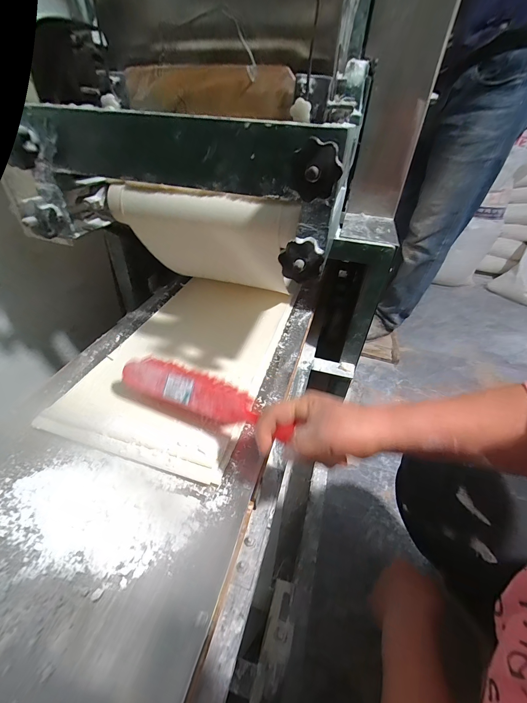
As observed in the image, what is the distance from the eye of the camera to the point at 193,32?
1.087ft

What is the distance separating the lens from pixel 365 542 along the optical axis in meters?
0.689

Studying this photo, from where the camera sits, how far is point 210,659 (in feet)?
0.937

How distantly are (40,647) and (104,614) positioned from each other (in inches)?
1.82

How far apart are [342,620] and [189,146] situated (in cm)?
82.1

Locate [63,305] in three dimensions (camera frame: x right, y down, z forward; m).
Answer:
(-0.509, -0.118, 0.750)

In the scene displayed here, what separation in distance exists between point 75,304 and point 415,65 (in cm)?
93.7

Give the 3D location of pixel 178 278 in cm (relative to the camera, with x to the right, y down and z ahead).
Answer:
(-20.3, -17.2, 70.1)

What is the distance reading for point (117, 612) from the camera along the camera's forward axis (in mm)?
247

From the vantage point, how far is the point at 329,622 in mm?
574

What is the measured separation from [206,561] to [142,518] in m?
0.079

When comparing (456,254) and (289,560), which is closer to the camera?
(289,560)

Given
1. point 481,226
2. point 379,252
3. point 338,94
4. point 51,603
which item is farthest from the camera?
point 481,226

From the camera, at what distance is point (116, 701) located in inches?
8.29

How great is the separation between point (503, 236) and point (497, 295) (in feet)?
1.262

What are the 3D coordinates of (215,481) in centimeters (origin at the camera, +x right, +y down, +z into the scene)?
(-5.4, 14.8, 33.5)

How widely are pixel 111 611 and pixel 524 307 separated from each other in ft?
7.933

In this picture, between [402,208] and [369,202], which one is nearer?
[369,202]

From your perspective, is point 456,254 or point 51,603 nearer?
point 51,603

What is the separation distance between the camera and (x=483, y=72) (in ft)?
2.196

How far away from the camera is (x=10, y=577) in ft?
0.864

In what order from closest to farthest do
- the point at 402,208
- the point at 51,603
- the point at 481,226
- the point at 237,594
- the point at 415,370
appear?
the point at 51,603
the point at 237,594
the point at 402,208
the point at 415,370
the point at 481,226

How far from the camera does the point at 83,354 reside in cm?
49.4
